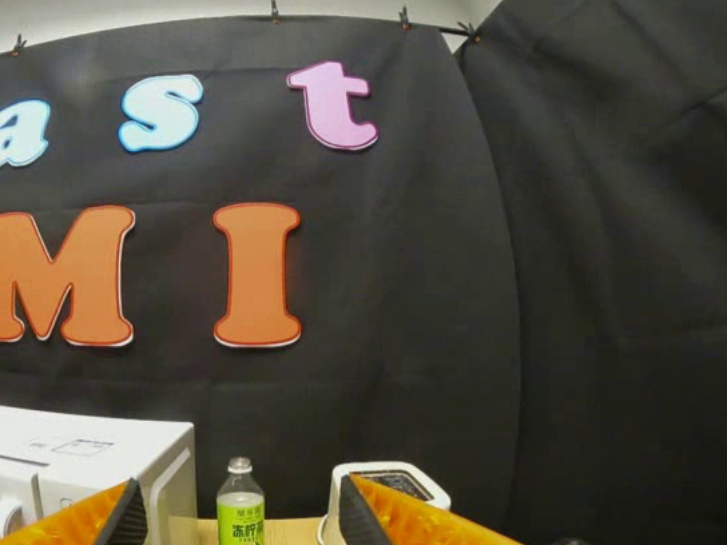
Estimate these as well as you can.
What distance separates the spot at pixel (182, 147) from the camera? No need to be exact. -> The spot at pixel (182, 147) sits 0.77 metres from the camera.
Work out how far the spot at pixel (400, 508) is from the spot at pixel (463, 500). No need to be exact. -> In the real scene, the spot at pixel (400, 508) and the spot at pixel (463, 500) are separated by 0.76 metres, point to point.
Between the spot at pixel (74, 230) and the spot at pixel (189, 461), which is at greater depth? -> Of the spot at pixel (74, 230) and the spot at pixel (189, 461), the one sitting further away is the spot at pixel (74, 230).
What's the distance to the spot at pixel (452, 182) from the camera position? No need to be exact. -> The camera sees the spot at pixel (452, 182) at a depth of 0.88 metres.
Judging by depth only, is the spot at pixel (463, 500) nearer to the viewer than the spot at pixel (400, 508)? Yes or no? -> No.
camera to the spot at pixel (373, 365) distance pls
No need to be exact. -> In this image, the depth of the spot at pixel (373, 365) is roughly 0.76 metres.
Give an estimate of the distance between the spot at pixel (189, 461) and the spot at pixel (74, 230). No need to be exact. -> The straight-line distance between the spot at pixel (189, 461) and the spot at pixel (74, 230) is 0.56 metres.
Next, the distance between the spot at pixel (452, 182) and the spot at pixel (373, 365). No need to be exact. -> The distance separating the spot at pixel (452, 182) and the spot at pixel (373, 365) is roughly 0.45 metres.
